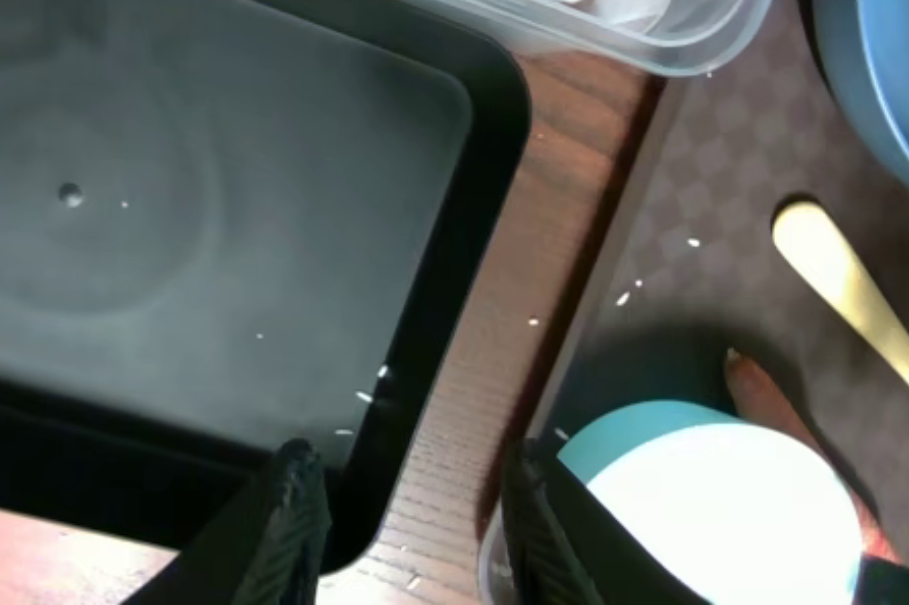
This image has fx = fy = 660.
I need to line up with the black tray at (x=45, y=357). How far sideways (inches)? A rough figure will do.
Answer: Left 5 in.
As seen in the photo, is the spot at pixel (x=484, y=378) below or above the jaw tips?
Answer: Above.
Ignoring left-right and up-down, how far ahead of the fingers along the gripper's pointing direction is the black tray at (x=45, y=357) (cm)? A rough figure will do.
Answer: Approx. 12 cm.
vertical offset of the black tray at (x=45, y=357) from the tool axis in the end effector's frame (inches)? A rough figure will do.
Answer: Down 3 in.
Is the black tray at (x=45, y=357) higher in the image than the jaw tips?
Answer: Yes.
